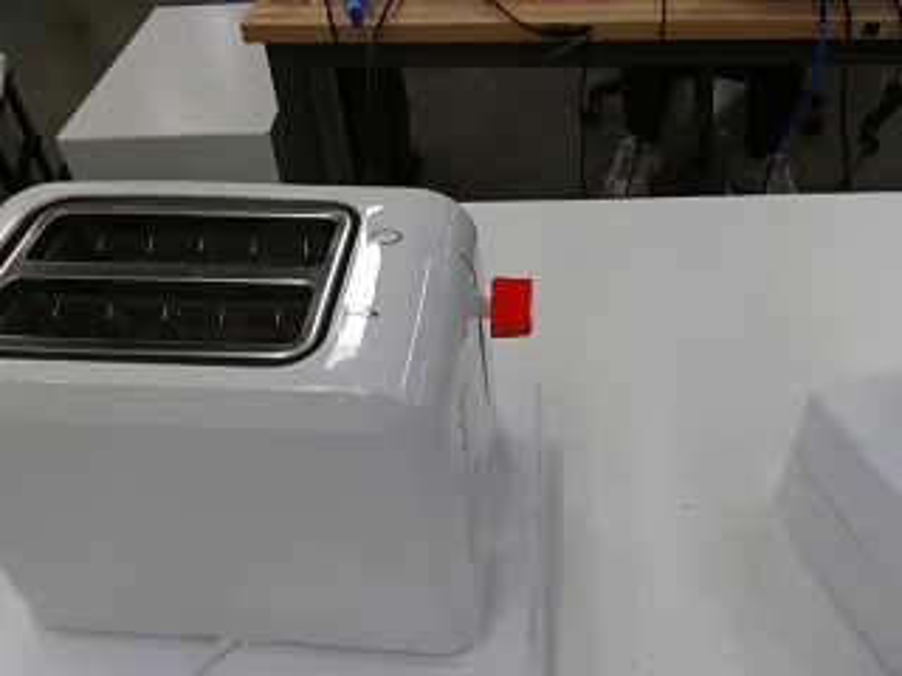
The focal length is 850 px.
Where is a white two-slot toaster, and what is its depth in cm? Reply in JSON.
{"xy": [249, 418], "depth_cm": 32.2}
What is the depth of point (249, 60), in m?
1.685
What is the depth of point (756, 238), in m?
0.732
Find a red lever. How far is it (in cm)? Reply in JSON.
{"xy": [511, 291], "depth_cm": 40.6}
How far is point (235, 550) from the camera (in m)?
0.379
